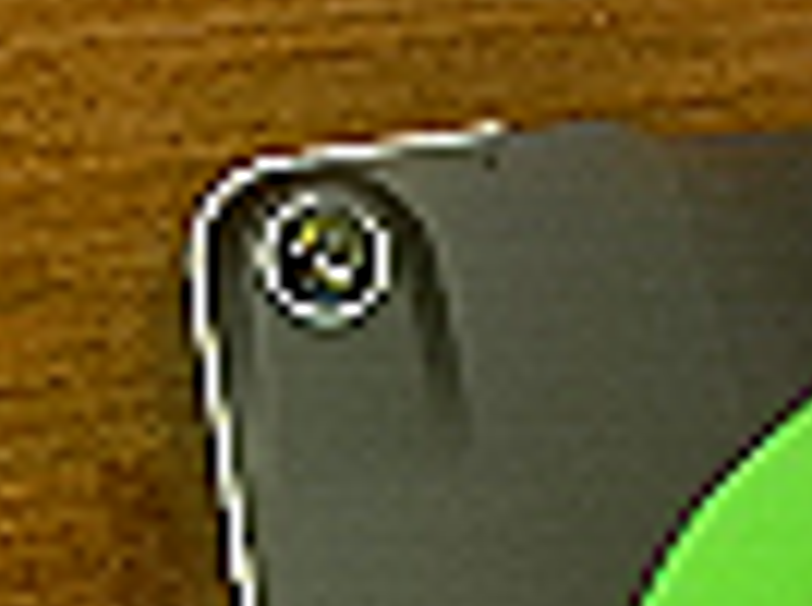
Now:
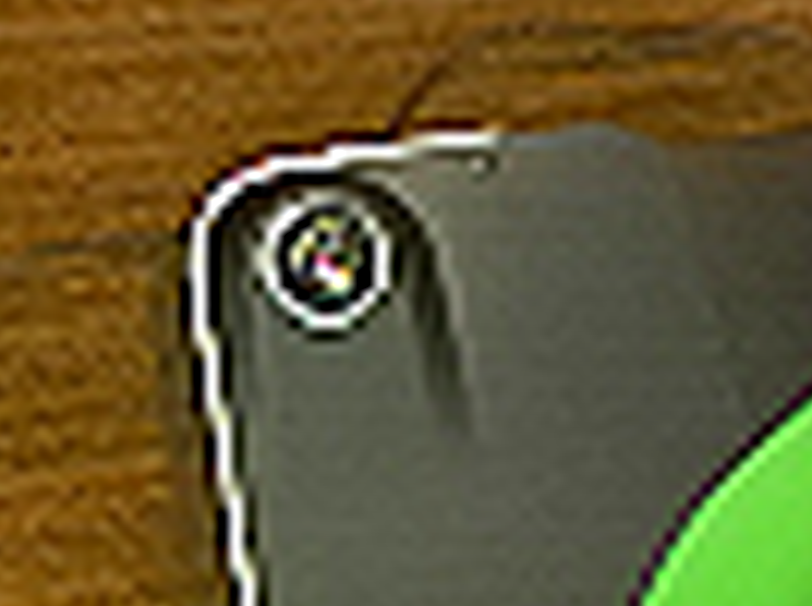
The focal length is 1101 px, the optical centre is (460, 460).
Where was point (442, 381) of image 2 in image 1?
moved
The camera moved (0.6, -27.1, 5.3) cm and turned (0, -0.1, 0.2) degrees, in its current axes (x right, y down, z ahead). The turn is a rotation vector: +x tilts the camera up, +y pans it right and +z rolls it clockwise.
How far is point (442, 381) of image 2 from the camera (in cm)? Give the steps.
Same point in image 1: it moved, so can't triangulate
Estimated depth ≈ 47.6 cm
